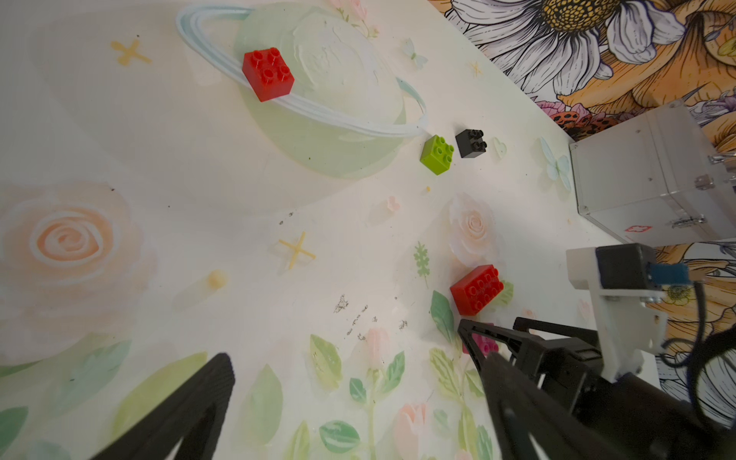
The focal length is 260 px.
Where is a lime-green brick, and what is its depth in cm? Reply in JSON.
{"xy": [435, 157], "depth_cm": 31.1}
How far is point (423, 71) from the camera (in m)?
0.368
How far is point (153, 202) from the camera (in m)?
0.179
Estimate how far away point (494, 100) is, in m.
0.451
